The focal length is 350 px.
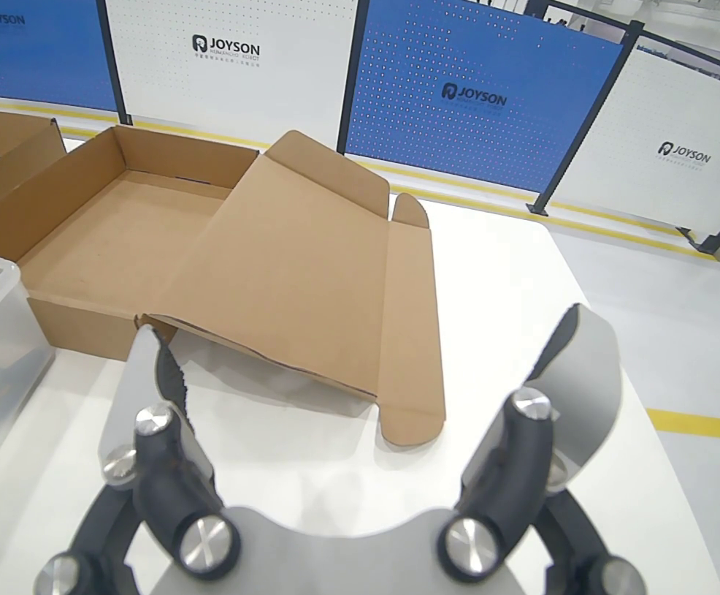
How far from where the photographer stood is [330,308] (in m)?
0.345

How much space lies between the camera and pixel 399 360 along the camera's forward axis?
0.346 meters

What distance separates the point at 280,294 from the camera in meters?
0.324

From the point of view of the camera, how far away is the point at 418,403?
317mm

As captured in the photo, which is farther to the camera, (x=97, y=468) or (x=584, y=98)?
(x=584, y=98)

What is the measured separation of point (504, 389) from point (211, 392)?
11.14 inches

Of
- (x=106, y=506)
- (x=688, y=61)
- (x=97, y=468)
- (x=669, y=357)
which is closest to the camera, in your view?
(x=106, y=506)

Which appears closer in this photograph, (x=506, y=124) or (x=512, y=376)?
(x=512, y=376)

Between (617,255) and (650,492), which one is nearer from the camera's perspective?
(650,492)

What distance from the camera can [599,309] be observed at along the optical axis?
1.803m

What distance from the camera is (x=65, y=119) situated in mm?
2211

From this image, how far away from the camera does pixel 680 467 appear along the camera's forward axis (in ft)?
4.007

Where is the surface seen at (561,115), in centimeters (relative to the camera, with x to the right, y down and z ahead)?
(122.7, -110.3, 214.6)

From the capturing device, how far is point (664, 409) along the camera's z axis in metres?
1.401

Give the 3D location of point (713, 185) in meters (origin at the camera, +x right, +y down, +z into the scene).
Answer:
(2.382, -0.758, 2.308)

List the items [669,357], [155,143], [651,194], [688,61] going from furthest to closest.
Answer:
[651,194] > [688,61] > [669,357] > [155,143]

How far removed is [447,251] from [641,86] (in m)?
2.393

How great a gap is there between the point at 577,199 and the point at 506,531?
2.969 meters

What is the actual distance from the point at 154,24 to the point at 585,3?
2910 millimetres

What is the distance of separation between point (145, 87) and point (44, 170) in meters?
2.375

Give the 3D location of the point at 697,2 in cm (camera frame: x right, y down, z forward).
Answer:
(232.4, -202.9, 224.7)

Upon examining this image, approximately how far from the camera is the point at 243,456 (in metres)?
0.262

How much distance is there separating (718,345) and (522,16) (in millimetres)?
2010
